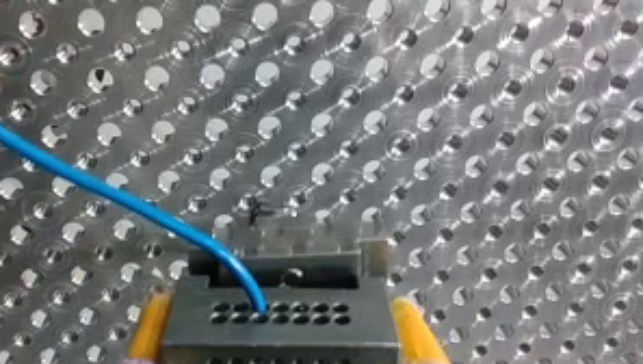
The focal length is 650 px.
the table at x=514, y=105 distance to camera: 25cm.
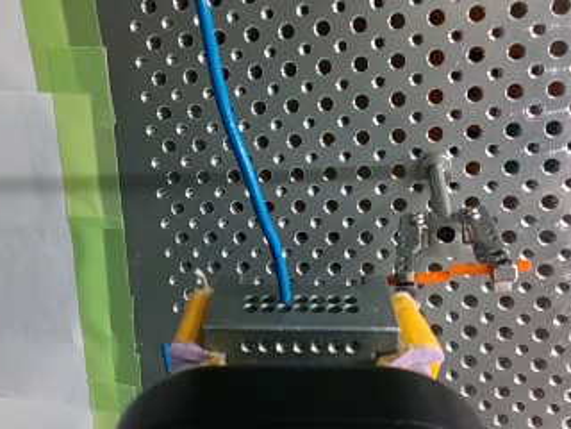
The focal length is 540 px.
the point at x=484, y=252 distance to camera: 16cm.
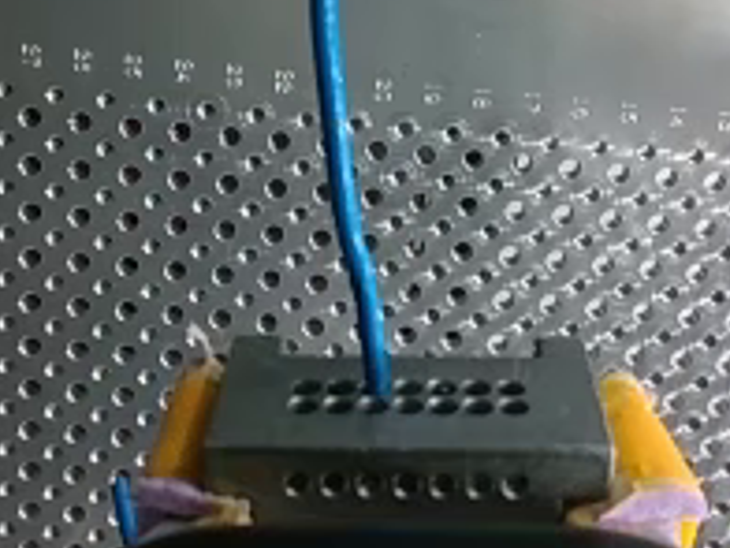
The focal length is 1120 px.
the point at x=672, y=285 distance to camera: 47cm.
